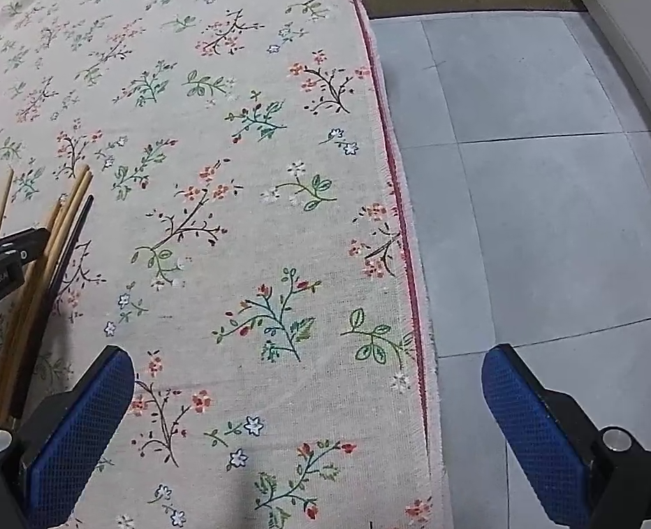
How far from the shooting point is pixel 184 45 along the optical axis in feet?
0.99

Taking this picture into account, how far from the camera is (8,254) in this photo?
0.582 ft

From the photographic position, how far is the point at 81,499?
18.5cm

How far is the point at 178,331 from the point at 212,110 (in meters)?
0.15

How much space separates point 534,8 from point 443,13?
197mm

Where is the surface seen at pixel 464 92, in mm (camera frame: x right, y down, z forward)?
(224, -268, 620)

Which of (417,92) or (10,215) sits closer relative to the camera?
(10,215)

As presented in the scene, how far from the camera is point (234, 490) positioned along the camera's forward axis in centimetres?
17.8

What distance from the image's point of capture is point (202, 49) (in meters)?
0.29

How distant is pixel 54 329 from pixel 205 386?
0.12 meters

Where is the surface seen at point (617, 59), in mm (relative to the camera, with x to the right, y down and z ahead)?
(551, -367, 599)

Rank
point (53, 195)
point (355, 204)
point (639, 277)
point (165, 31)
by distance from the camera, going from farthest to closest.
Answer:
point (639, 277) → point (165, 31) → point (53, 195) → point (355, 204)

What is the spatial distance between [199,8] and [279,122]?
17.0 centimetres

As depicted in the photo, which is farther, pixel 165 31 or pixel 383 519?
pixel 165 31

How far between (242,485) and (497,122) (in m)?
0.60

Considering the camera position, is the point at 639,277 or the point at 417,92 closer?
the point at 639,277

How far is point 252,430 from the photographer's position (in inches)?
7.42

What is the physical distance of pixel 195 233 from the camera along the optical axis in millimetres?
234

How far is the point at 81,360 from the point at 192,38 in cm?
25.6

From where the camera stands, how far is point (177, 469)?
0.19 meters

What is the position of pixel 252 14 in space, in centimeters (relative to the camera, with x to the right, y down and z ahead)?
(-5.7, -19.8, 29.8)

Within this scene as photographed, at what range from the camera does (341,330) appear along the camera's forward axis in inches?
7.80

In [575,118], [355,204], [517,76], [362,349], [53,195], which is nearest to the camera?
[362,349]
